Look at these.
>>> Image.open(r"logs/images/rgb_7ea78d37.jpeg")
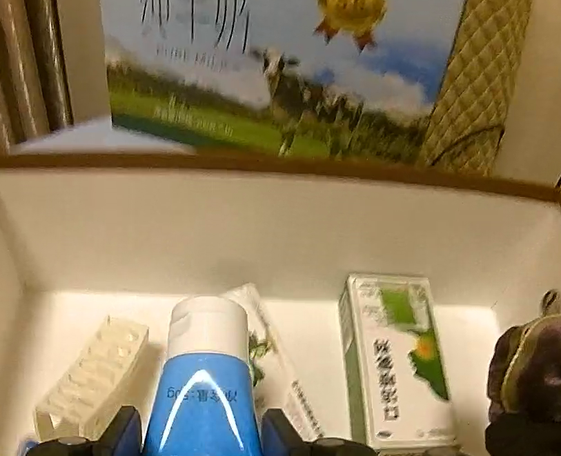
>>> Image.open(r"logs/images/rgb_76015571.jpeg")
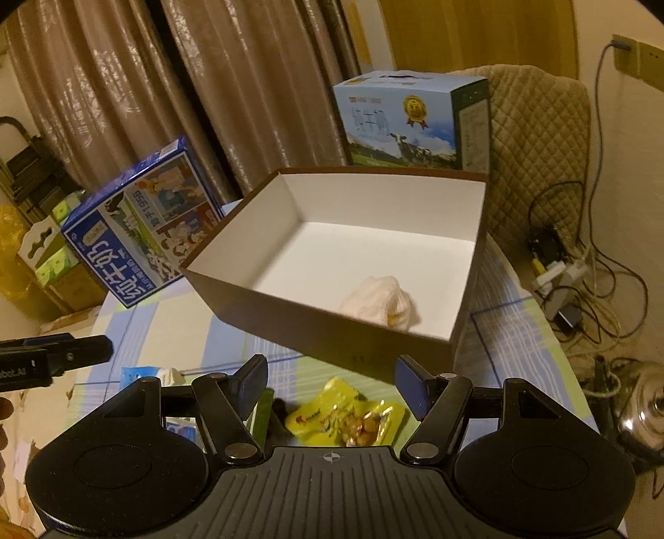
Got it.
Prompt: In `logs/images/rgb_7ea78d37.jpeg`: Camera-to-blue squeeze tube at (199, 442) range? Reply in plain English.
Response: The camera is 13.1 cm from the blue squeeze tube at (199, 442).

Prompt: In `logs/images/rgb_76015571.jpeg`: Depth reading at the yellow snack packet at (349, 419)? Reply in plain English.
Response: 29.2 cm, roughly.

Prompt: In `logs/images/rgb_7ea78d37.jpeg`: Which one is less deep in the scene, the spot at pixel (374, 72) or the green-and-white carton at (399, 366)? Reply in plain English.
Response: The green-and-white carton at (399, 366) is closer.

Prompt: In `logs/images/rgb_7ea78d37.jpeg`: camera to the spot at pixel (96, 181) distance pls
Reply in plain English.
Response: Looks like 26.0 cm.

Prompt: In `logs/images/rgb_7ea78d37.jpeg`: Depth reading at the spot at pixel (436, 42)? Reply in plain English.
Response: Close to 31.9 cm.

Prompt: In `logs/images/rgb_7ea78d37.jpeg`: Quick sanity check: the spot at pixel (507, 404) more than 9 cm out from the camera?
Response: yes

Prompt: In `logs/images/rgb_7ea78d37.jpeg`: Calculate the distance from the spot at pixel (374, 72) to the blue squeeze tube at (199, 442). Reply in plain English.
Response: Just about 29.1 cm.

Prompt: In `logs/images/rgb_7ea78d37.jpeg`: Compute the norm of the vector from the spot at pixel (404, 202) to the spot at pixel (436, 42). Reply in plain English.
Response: Looks like 12.1 cm.

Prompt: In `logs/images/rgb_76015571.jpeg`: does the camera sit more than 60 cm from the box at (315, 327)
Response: no

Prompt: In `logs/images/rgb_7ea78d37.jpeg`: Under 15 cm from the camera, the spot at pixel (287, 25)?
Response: no

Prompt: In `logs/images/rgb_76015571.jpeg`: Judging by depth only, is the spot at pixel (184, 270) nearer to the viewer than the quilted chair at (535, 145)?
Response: yes

